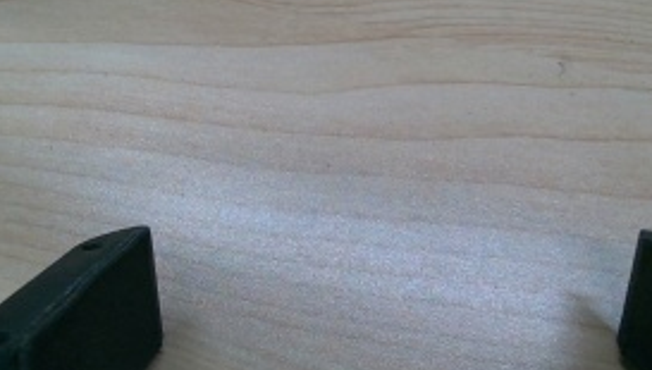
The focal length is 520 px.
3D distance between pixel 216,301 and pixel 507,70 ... 8.9 cm.
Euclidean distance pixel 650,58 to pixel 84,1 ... 15.1 cm.
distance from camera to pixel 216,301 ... 10.1 cm.
